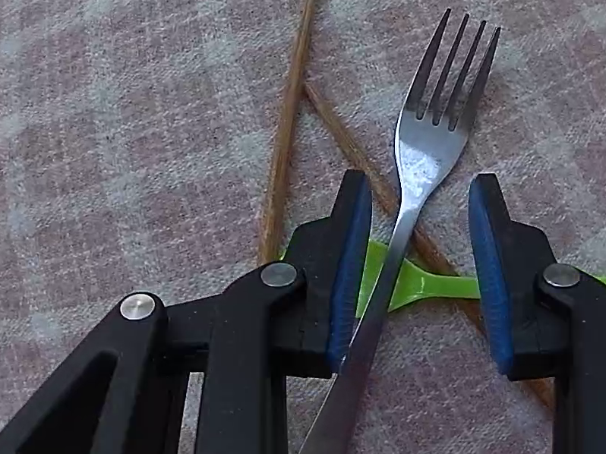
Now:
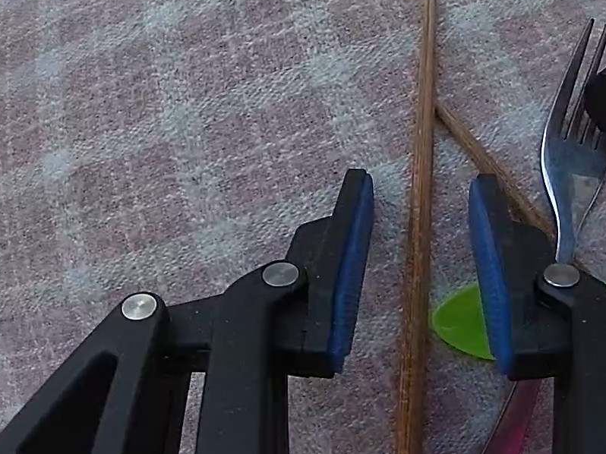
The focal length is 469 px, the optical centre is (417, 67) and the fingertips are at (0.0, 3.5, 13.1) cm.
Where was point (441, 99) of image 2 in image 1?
[311, 79]
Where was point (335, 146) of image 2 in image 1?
[218, 115]
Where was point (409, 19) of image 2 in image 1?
[293, 9]
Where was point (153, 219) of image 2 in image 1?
[75, 169]
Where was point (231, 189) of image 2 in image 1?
[135, 148]
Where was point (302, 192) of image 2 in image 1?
[188, 152]
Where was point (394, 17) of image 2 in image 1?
[280, 8]
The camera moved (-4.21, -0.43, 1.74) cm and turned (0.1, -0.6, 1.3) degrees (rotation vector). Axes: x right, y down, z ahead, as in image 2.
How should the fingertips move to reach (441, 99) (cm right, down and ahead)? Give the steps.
Same point in image 1: (311, 79)
Lens distortion: small
Corrected for the turn = (311, 79) rotated by (-0.1, 0.6, -1.3) degrees = (316, 82)
Parallax in x = 316 − 441 = -125 px
Pixels from centre = 316 − 417 = -101 px
Depth = (focal length × move right − pixels from centre × move ahead) ÷ parallax = (469 × (-4.21) − (-101) × 1.74) ÷ (-125) = (-1974.49 − (-175.74)) ÷ (-125) = -1798.75 ÷ (-125) = 14.4 cm
Right of the camera = (x − centre x) × depth ÷ focal length = (441 − 417) × 14.4 ÷ 469 = 0.7 cm
Down from the camera = (y − centre y) × depth ÷ focal length = (99 − 67) × 14.4 ÷ 469 = 1.0 cm
From the fingertips = (right, down, depth) − fingertips = (0.7, 1.0, 14.4) − (0.0, 3.5, 13.1) = (0.7, -2.5, 1.3) cm
Is that point where the fingertips would close? no
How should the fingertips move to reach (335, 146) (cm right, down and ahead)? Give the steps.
Same point in image 1: (218, 115)
Lens distortion: too large to triangulate
Depth by eye ≈ 13.1 cm
Right of the camera = (x − centre x) × depth ÷ focal length = (335 − 417) × 13.1 ÷ 469 = -2.3 cm
Down from the camera = (y − centre y) × depth ÷ focal length = (146 − 67) × 13.1 ÷ 469 = 2.2 cm
From the fingertips = (right, down, depth) − fingertips = (-2.3, 2.2, 13.1) − (0.0, 3.5, 13.1) = (-2.3, -1.3, 0.0) cm
Is that point where the fingertips would close? maybe
